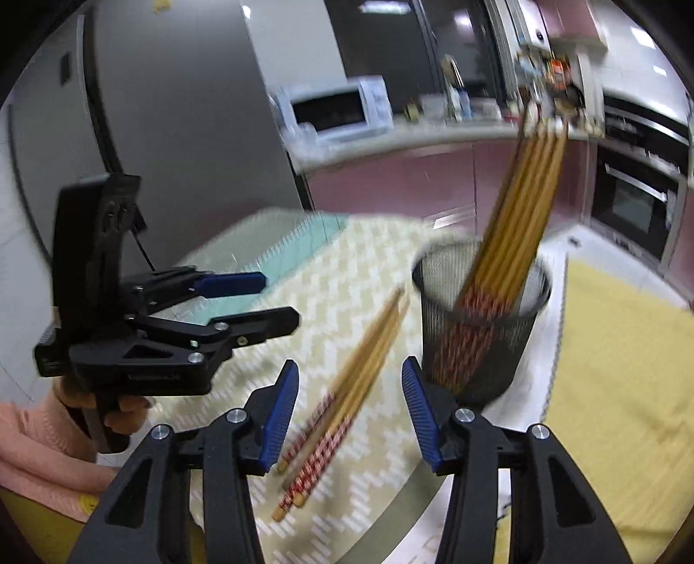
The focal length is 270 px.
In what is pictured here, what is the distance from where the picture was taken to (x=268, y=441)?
7.2 centimetres

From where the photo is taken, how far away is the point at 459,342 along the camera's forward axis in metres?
0.142

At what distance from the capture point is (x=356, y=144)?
799 millimetres

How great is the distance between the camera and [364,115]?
89.3cm

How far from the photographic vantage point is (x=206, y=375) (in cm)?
10.4

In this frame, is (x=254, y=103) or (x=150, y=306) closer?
(x=150, y=306)

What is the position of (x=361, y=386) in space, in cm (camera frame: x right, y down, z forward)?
(1.0, 7.2, 21.6)

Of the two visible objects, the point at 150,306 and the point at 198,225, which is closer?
the point at 150,306

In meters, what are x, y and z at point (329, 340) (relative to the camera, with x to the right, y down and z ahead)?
(-0.020, 0.040, 0.270)

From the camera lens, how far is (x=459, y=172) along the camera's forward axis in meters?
0.955

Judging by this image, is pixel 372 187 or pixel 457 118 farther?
pixel 457 118

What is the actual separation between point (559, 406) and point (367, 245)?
32.1cm

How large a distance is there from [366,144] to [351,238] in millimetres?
570

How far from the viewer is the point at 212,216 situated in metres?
0.674

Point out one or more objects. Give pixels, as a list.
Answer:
- pink sleeve [39, 455]

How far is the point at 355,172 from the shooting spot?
832mm

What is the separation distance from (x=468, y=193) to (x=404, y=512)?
3.914 feet

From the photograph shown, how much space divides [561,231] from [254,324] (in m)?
2.201
